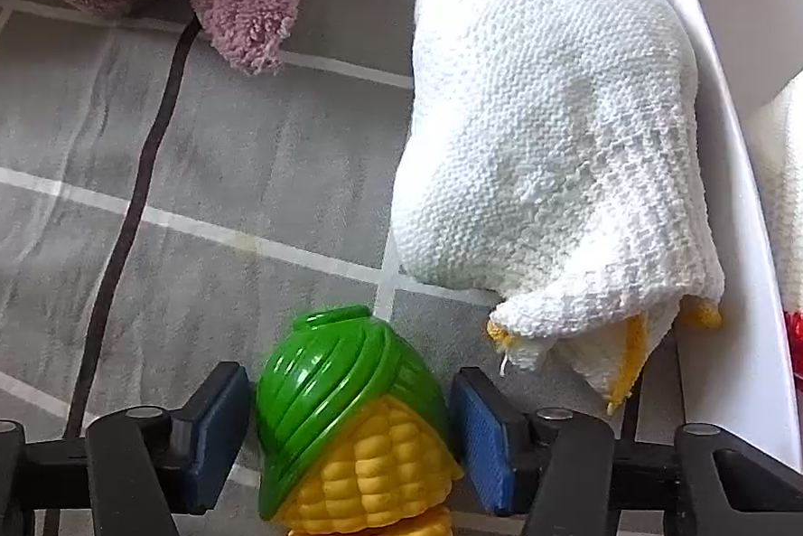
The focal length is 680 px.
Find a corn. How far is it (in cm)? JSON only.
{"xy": [388, 468], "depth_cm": 11.5}
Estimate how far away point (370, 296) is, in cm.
16.5
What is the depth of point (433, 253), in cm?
14.0
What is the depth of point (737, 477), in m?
0.080
